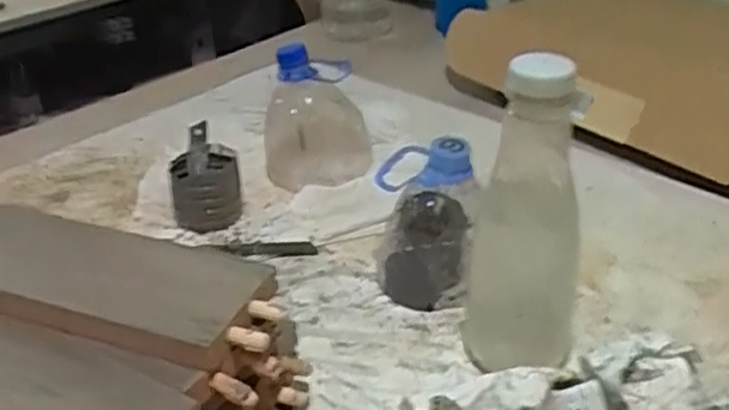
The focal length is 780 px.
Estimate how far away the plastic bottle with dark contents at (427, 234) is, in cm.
61.0
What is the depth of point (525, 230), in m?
0.485
